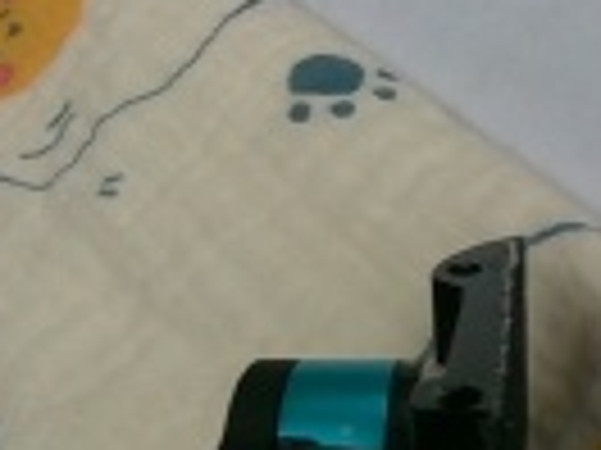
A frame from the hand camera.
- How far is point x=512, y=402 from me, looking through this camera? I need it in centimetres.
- Approx. 7.6 cm.
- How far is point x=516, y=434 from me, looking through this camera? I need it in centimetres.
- Approx. 7.8 cm.
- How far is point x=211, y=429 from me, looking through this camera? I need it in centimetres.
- Approx. 11.9 cm.
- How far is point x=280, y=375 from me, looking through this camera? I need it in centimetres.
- Approx. 8.5 cm.
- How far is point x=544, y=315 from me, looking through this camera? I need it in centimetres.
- Approx. 9.6 cm.
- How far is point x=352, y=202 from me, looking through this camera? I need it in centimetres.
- Approx. 12.3 cm.
